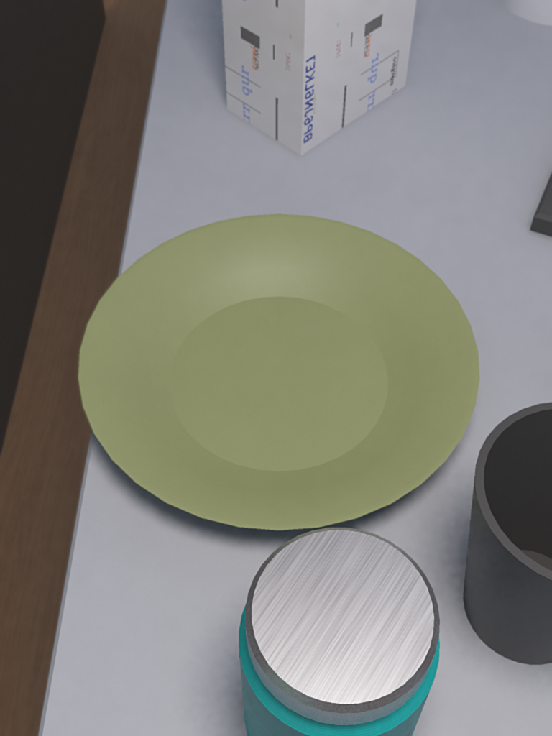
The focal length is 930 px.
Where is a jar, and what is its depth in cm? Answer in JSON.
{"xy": [338, 638], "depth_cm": 27.2}
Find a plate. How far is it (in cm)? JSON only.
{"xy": [279, 371], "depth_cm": 45.4}
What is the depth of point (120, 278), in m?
0.464
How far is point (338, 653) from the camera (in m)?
0.269
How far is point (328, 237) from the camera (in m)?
0.487
